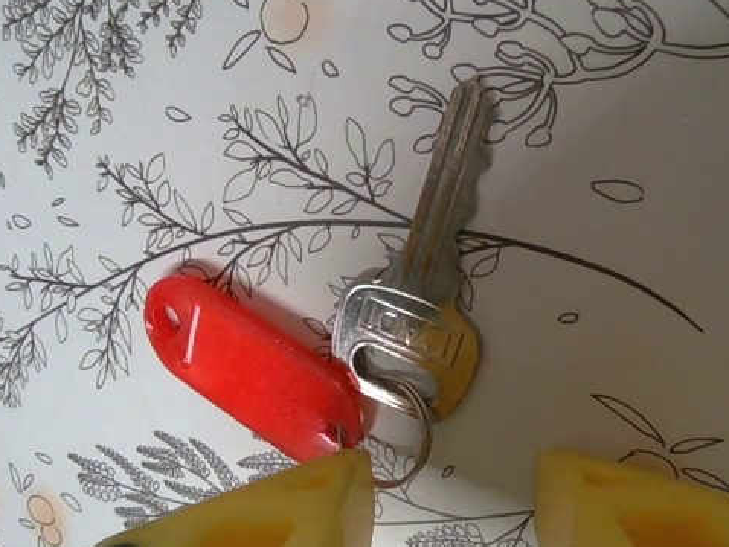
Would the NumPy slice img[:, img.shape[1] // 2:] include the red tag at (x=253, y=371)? No
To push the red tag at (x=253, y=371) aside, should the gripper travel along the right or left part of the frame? Left
